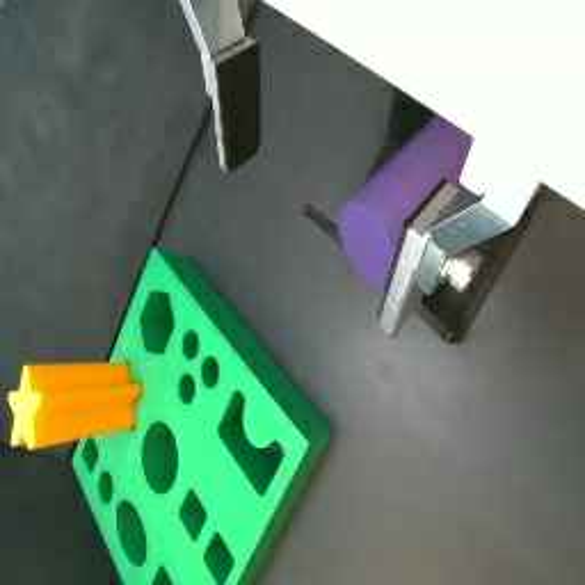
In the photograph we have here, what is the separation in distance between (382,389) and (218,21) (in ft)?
0.78

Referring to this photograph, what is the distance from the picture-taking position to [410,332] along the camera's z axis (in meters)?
0.29

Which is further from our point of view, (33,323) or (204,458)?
(33,323)

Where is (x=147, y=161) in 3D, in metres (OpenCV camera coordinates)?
(-0.163, -0.119, 0.420)

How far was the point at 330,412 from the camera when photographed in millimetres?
322

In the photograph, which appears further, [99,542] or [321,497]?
[99,542]

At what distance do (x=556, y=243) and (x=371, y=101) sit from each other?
17.1cm

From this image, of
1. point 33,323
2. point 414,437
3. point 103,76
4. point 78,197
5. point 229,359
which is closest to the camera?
point 414,437

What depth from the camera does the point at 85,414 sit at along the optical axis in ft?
1.09

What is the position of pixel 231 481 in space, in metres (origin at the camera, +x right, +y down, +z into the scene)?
(-0.046, 0.121, 0.309)

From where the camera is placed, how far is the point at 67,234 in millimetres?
426

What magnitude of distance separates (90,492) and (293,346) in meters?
0.27

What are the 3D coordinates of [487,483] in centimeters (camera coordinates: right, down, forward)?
(14.7, 10.3, 25.7)

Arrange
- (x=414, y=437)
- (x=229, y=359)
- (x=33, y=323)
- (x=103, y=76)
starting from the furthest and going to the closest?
(x=33, y=323) → (x=103, y=76) → (x=229, y=359) → (x=414, y=437)

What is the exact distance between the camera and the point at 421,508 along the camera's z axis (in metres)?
0.28

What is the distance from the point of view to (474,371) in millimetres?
267

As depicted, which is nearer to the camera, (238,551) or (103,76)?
(238,551)

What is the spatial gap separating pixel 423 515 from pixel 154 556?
256 millimetres

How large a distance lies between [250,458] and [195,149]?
276 millimetres

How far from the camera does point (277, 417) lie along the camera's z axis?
0.955ft

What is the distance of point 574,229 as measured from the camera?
243mm

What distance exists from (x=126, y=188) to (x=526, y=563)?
18.16 inches

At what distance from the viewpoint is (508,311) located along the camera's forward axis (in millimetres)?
258
